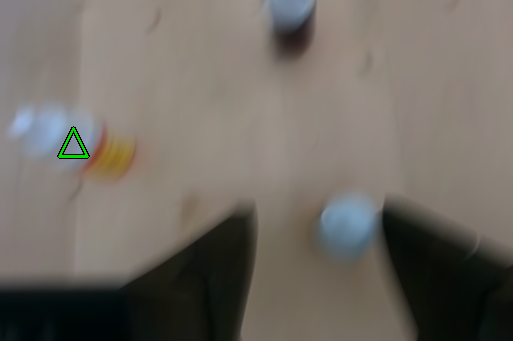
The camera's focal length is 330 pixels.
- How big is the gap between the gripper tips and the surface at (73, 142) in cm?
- About 8.2 cm from the surface at (73, 142).
